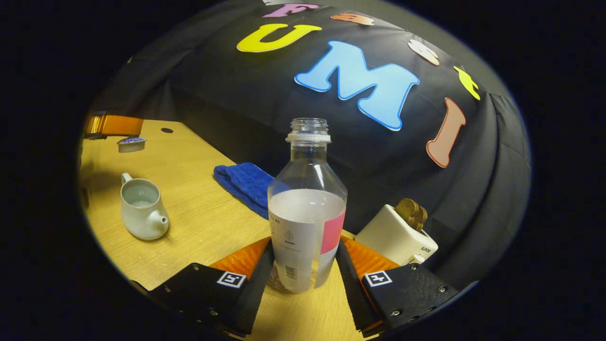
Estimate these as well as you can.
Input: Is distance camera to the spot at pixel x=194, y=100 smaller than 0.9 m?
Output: Yes
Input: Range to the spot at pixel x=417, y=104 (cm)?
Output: It's about 33.9 cm away.
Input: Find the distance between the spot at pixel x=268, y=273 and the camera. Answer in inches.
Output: It's about 3.7 in away.
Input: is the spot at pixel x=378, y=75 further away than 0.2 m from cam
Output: Yes
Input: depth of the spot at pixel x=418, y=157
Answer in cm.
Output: 37.1 cm from the camera.
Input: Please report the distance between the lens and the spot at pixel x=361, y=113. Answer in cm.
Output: The camera is 36.9 cm from the spot at pixel x=361, y=113.
